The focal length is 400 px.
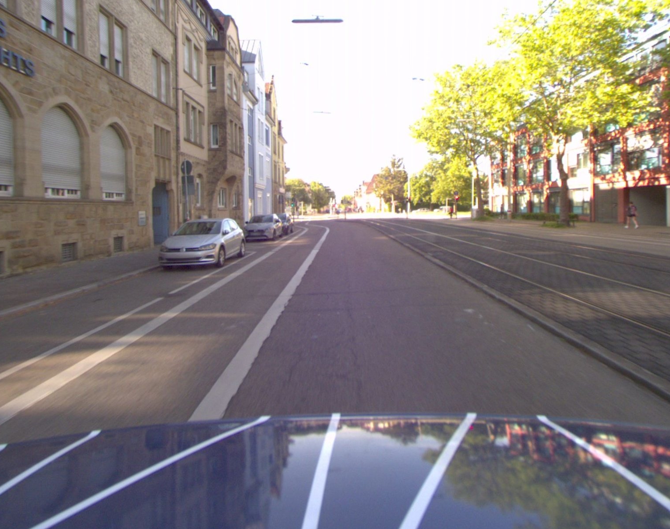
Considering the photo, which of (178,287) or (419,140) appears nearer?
(178,287)

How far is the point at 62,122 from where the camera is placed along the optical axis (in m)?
11.7

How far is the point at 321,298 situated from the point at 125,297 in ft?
13.9

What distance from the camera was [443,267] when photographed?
33.5ft

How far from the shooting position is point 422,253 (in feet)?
42.4

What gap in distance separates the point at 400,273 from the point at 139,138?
12244 mm

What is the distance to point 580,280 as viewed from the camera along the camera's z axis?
26.1 feet

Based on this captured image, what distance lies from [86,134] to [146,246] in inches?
213

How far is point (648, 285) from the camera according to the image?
7330 millimetres

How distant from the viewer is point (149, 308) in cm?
755

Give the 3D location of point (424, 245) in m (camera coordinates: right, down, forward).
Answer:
(3.39, -0.77, 15.18)

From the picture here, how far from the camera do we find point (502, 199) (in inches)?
1998

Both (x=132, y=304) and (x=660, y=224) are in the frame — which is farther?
(x=660, y=224)

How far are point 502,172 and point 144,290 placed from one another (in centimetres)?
4994

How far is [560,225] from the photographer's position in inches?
1097

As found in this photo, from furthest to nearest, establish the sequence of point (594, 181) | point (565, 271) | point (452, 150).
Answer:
point (452, 150) → point (594, 181) → point (565, 271)

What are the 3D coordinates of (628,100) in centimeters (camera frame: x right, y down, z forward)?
(1649, -921, 2140)

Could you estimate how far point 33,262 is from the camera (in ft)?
34.8

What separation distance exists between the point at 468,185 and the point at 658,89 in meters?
42.6

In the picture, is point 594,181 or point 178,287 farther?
point 594,181

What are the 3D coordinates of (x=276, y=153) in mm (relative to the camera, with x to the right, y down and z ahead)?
(-7090, -13399, 46762)

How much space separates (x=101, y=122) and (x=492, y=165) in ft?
166

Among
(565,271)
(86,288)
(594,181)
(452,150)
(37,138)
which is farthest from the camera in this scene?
(452,150)
